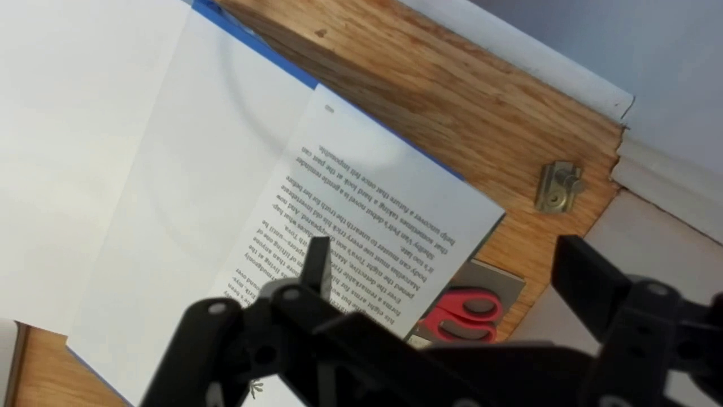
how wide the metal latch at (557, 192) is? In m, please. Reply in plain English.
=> That'd be about 0.029 metres.
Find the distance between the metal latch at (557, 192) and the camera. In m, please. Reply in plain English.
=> It's roughly 0.269 metres from the lens.
